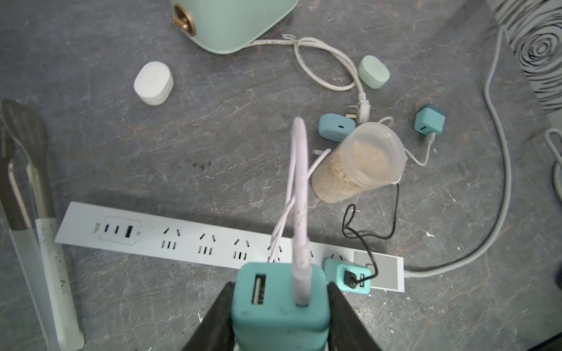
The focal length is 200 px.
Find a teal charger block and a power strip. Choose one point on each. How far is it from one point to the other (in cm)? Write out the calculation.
Teal charger block: pixel (274, 324), depth ≈ 7.0 cm
Power strip: pixel (96, 227), depth ≈ 22.4 cm
Offset in the image plane ≈ 20.7 cm
Depth offset = 22.4 - 7.0 = 15.4 cm
Total distance = sqrt(offset in the image plane^2 + depth offset^2) = sqrt(20.7^2 + 15.4^2) = 25.8 cm
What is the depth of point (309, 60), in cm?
37.6
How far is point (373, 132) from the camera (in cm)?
21.0
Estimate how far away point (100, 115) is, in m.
0.287
